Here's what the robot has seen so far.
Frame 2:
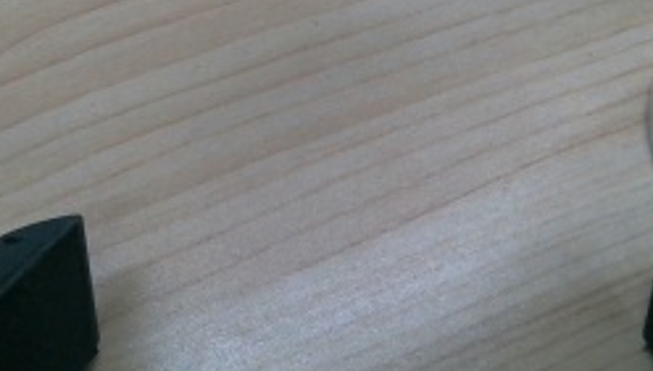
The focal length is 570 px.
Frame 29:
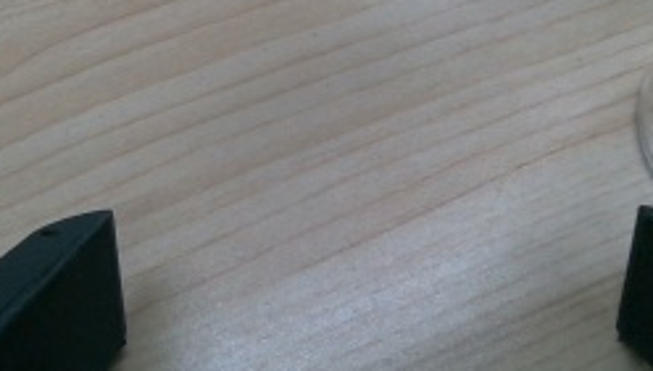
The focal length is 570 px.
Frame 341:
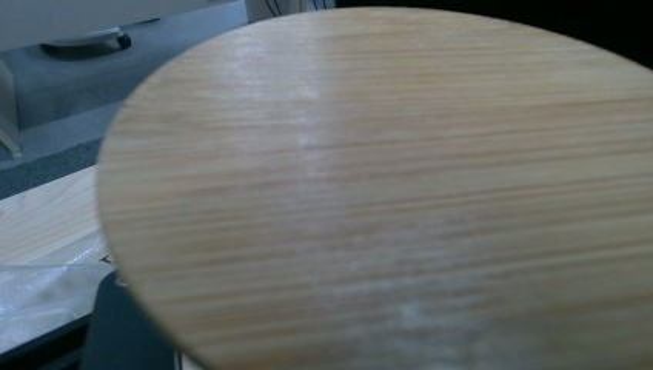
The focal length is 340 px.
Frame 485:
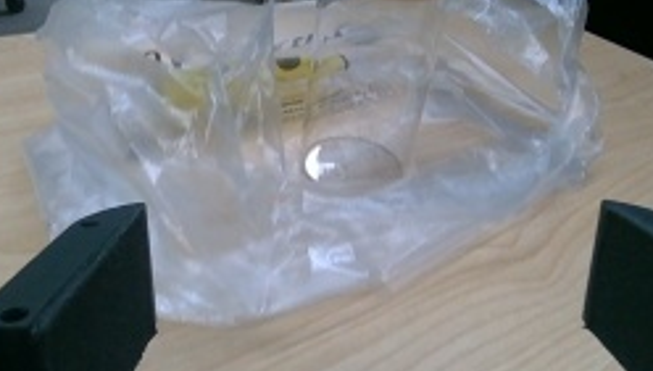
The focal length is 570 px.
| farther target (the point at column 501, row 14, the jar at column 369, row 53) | The point at column 501, row 14 |
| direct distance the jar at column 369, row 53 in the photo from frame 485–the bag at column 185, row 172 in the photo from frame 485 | 101 mm |
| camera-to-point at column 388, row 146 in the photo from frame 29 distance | 121 mm |
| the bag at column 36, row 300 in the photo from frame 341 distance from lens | 137 mm |
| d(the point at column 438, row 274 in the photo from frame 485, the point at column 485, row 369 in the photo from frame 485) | 54 mm |
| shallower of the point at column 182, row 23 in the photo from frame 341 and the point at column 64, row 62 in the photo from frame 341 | The point at column 64, row 62 in the photo from frame 341 |
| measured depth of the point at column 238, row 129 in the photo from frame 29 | 123 mm |
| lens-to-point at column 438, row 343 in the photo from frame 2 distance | 98 mm |
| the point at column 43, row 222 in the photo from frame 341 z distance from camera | 249 mm |
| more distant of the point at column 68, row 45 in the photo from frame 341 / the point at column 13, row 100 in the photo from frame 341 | The point at column 68, row 45 in the photo from frame 341 |
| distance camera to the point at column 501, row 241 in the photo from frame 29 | 110 mm |
